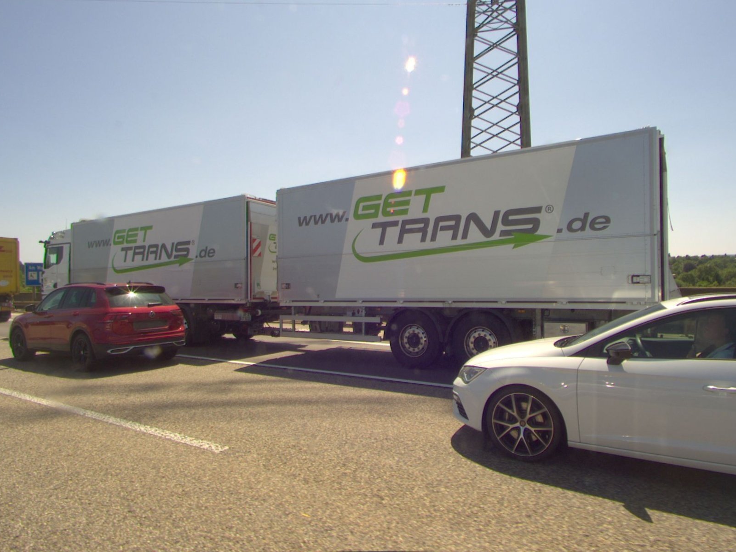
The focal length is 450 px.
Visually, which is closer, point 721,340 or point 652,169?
point 721,340

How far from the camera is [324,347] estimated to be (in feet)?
39.1

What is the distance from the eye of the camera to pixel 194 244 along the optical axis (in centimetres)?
1178

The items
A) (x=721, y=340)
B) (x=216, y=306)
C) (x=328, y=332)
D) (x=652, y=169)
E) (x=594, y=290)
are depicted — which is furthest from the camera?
(x=216, y=306)

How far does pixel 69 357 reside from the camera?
10.3 m

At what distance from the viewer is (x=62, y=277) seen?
51.1 ft

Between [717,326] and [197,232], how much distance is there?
11.0 meters

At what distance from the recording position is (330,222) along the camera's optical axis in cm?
904

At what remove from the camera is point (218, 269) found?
11.2 metres

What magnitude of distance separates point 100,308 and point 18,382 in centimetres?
163

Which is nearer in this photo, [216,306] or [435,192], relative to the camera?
[435,192]

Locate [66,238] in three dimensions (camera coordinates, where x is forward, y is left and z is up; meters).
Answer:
(15.67, 10.28, 1.20)

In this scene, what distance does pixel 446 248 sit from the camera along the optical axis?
798cm

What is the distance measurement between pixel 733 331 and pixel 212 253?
10576mm

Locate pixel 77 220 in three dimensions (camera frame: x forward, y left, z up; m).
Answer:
(15.13, 9.54, 1.75)

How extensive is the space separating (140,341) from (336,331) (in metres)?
4.20

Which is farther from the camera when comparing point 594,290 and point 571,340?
point 594,290

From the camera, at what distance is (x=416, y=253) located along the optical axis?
829 centimetres

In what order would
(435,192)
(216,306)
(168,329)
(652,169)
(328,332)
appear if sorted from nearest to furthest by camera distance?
(652,169) → (435,192) → (168,329) → (328,332) → (216,306)

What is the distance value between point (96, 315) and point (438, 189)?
6.61m

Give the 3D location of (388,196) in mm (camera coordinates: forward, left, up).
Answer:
(8630, -404, 1452)

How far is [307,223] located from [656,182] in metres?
6.38

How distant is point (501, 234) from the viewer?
7440 mm
